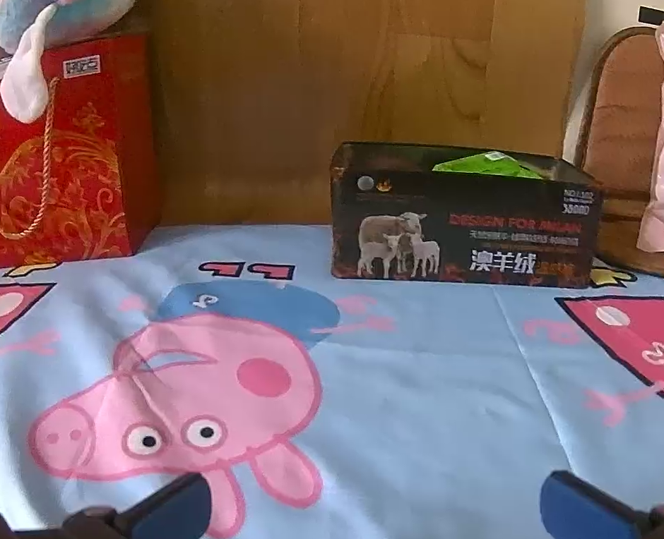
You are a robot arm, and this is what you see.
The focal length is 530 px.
<question>The wooden board seen at column 356, row 25 vs the spot at column 179, row 494, which is nearer the lens?
A. the spot at column 179, row 494
B. the wooden board seen at column 356, row 25</question>
<answer>A</answer>
<question>Could you tell me how far apart the spot at column 277, row 118 and the cartoon pig sheet seen at column 441, row 364 really are?
A. 31 centimetres
B. 97 centimetres
C. 18 centimetres
D. 55 centimetres</question>
<answer>A</answer>
<question>What's the depth of the cartoon pig sheet seen at column 441, row 364 in this frame?
A. 28 centimetres
B. 62 centimetres
C. 13 centimetres
D. 6 centimetres</question>
<answer>A</answer>
<question>What depth would a depth sensor at the camera report for the red gift bag seen at column 42, row 166?
A. 40 centimetres
B. 67 centimetres</question>
<answer>A</answer>
<question>Could you estimate how far the spot at column 526, row 73 is from the camera?
A. 92 centimetres
B. 46 centimetres
C. 23 centimetres</question>
<answer>B</answer>
